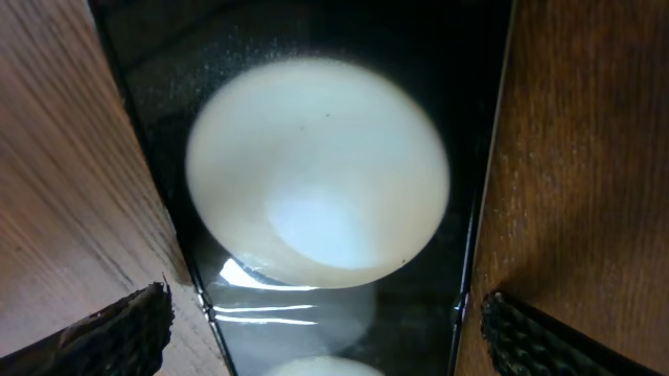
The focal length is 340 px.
farther from viewpoint the point at x=195, y=307 vs the point at x=388, y=174: The point at x=195, y=307.
depth at the point at x=188, y=228: 9.0cm.
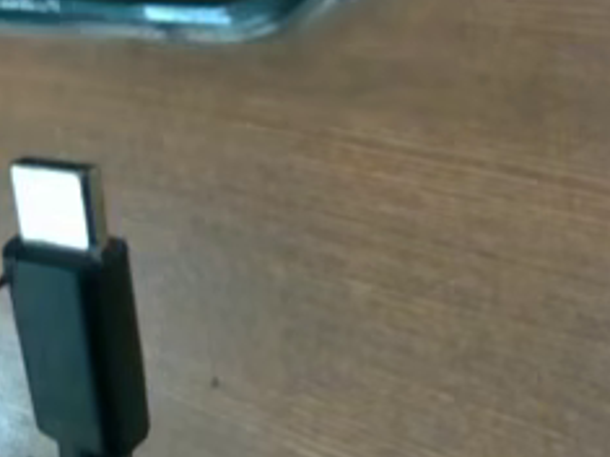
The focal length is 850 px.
farther from viewpoint the point at x=302, y=209 vs the point at x=543, y=445: The point at x=302, y=209.
depth at the point at x=343, y=388: 27.9cm.
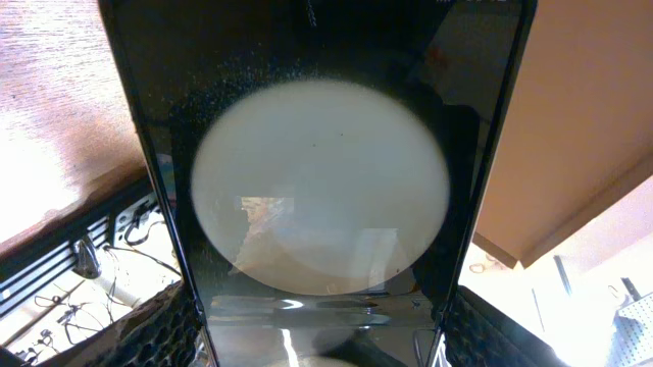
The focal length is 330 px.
farther from viewpoint the point at x=617, y=18 vs the point at x=557, y=215: The point at x=557, y=215.
depth at the point at x=209, y=339: 10.5cm.
